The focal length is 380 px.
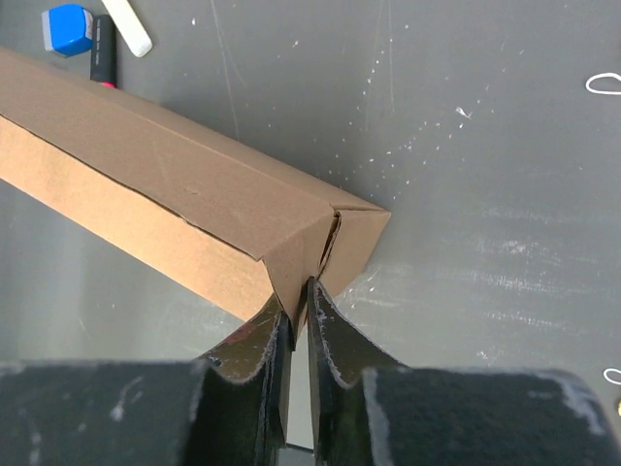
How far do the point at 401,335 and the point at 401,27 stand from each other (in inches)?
10.29

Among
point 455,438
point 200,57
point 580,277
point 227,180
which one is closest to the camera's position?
point 455,438

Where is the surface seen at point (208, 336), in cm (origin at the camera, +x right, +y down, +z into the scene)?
(-10.3, 10.0, 38.0)

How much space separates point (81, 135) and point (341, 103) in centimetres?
21.9

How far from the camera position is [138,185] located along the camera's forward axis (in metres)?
0.156

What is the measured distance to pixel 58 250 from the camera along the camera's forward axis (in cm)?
43.3

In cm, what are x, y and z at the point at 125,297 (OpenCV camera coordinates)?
(-20.0, 6.6, 40.8)

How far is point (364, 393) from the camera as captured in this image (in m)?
0.039

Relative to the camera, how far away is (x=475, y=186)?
30.6 centimetres

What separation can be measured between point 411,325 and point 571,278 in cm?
12.6

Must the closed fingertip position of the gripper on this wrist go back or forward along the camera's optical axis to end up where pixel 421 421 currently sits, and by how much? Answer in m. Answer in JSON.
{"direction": "back", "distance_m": 0.118}

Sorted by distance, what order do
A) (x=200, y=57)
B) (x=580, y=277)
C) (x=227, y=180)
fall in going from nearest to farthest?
(x=227, y=180), (x=580, y=277), (x=200, y=57)

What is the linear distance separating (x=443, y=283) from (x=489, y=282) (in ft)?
0.115

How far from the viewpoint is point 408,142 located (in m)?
0.320

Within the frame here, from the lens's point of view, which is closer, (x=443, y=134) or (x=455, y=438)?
(x=455, y=438)

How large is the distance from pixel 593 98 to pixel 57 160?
0.353m

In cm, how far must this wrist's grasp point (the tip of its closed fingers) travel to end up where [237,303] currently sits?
3.2

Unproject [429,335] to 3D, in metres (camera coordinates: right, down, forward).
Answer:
(0.100, 0.083, 0.319)

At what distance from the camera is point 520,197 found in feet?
0.973

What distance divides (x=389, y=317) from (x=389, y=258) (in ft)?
0.168

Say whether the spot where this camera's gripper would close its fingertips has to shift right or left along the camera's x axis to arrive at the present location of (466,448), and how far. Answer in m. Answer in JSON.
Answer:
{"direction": "right", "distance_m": 0.016}

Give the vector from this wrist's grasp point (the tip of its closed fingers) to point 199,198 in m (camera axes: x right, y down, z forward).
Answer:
(-0.041, -0.035, 0.004)

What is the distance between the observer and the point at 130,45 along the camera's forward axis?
385mm

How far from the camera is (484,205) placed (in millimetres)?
304

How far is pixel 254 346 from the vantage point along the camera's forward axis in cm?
8.5

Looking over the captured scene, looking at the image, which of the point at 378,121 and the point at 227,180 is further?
the point at 378,121

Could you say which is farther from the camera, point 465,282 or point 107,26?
point 107,26
